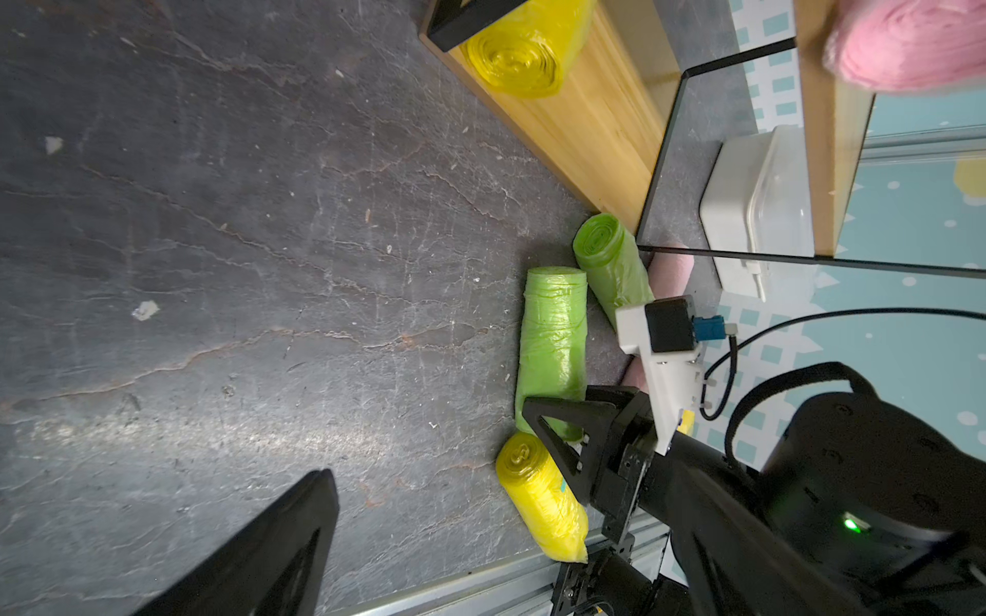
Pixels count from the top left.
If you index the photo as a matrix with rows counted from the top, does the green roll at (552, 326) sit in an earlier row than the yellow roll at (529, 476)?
Yes.
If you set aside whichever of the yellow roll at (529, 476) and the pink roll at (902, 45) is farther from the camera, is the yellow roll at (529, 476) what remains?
No.
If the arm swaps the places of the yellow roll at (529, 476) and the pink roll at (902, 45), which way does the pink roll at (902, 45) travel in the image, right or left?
Left.
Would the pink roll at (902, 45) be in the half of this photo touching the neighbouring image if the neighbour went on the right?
Yes.
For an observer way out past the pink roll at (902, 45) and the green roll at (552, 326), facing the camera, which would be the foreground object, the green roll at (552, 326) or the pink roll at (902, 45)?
The green roll.
